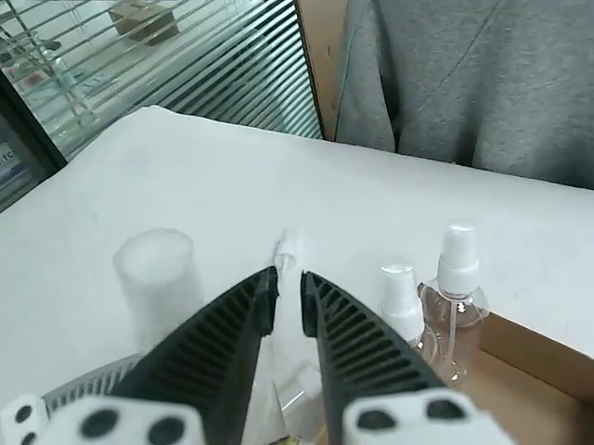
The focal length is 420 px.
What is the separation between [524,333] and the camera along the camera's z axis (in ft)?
0.948

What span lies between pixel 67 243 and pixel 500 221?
47.1 cm

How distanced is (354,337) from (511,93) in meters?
0.351

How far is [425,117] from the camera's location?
45.4cm

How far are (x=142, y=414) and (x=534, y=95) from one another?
15.63 inches

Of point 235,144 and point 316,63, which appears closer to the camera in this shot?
point 235,144

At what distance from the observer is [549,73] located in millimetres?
346

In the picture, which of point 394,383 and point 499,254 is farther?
point 499,254

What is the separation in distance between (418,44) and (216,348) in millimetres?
383

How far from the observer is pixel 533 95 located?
0.366 m

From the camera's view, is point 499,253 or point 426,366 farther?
point 499,253

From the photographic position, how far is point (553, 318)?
13.21 inches

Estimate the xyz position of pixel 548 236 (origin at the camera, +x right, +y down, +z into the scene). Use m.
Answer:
(0.226, 0.013, 0.390)

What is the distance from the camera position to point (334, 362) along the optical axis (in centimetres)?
9.5

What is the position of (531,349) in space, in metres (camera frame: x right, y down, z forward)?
(0.157, 0.088, 0.292)

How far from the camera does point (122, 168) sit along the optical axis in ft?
1.874

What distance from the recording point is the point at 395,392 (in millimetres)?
83

